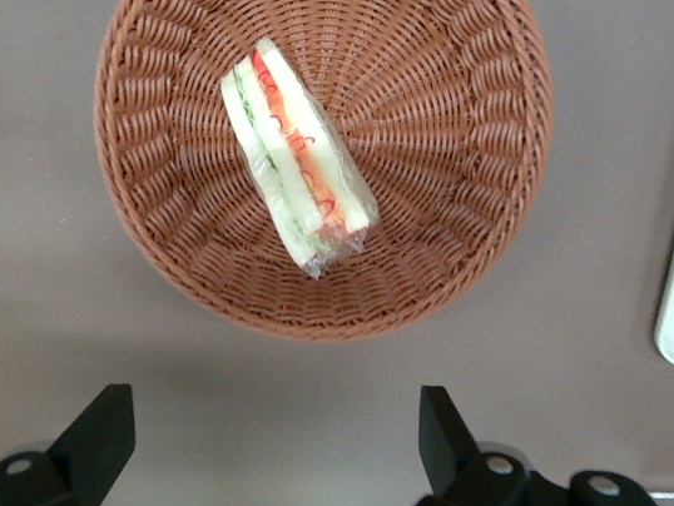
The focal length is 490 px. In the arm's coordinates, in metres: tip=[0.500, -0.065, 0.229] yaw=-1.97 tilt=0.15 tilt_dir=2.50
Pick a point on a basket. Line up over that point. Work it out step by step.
Basket: pixel (406, 29)
Where the gripper would land: (309, 213)
Error right in the image ≈ 0.067 m
Error up in the image ≈ 0.134 m
Image right, in the arm's axes = (cos(yaw), sin(yaw)) = (cos(-1.97), sin(-1.97)) = (-0.389, -0.921)
Image up, in the arm's axes = (-sin(yaw), cos(yaw)) = (0.921, -0.389)
Move = error right × image right + error up × image up = 0.067 × (-0.389, -0.921) + 0.134 × (0.921, -0.389) = (0.097, -0.114) m
New position = tip + move = (0.500, -0.065) + (0.097, -0.114) = (0.597, -0.179) m
Distance to move = √(0.097² + (-0.114)²) = 0.150 m
Lined up before moving (within 0.02 m)? 0.150 ≥ 0.02, so no
